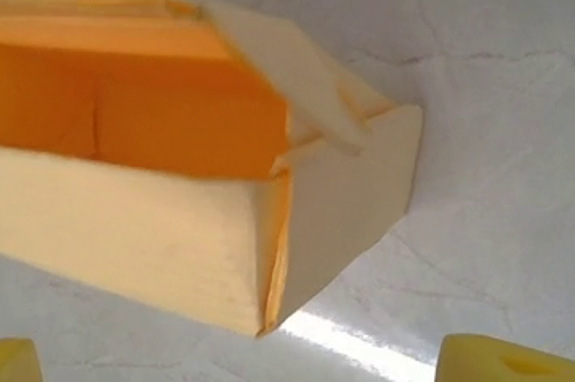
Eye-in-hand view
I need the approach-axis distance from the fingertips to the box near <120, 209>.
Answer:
The along-axis distance from the fingertips to the box near <120, 209> works out to 6.2 cm.
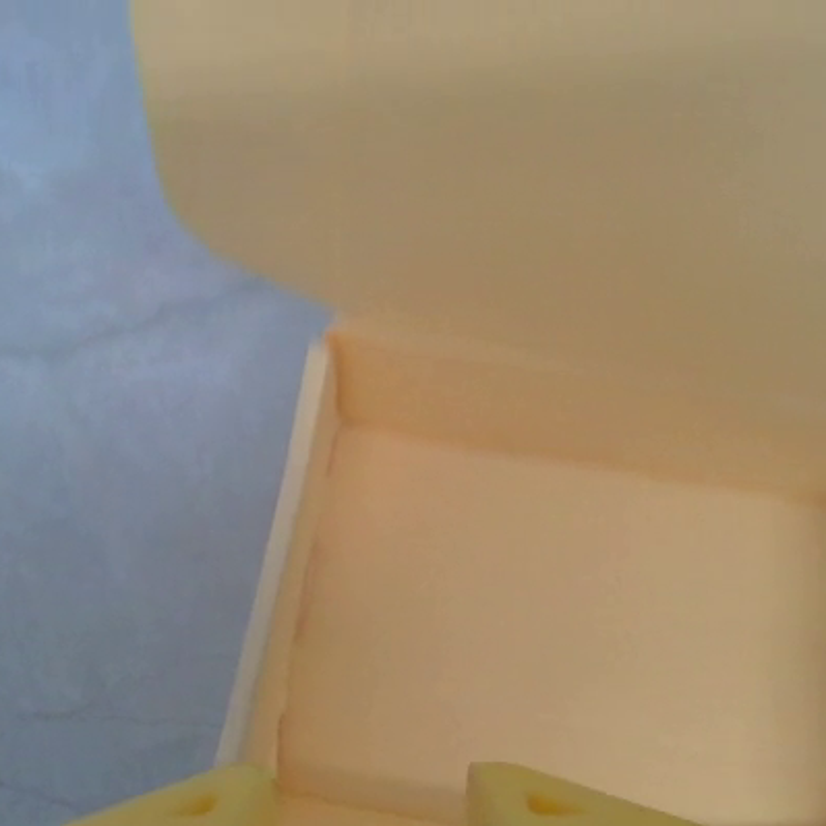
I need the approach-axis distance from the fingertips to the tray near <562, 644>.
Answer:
The along-axis distance from the fingertips to the tray near <562, 644> works out to 10.1 cm.
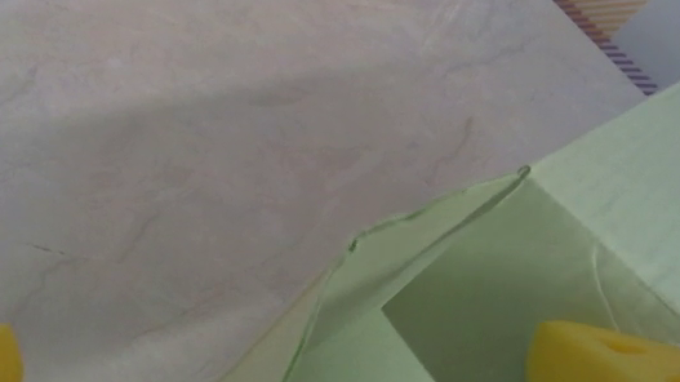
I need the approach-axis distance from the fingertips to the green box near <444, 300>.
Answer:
The along-axis distance from the fingertips to the green box near <444, 300> works out to 1.5 cm.
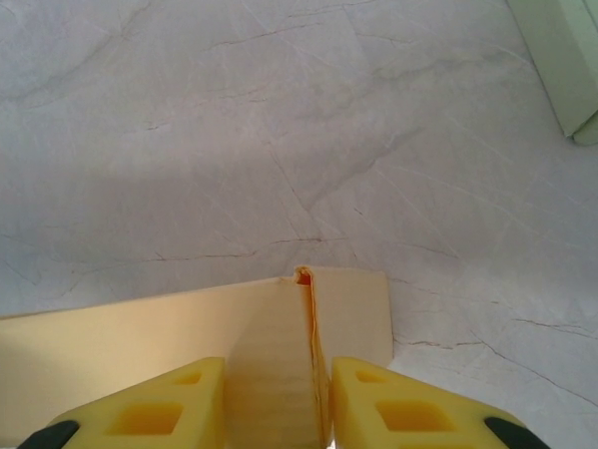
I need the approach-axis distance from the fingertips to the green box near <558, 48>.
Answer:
The along-axis distance from the fingertips to the green box near <558, 48> works out to 8.0 cm.
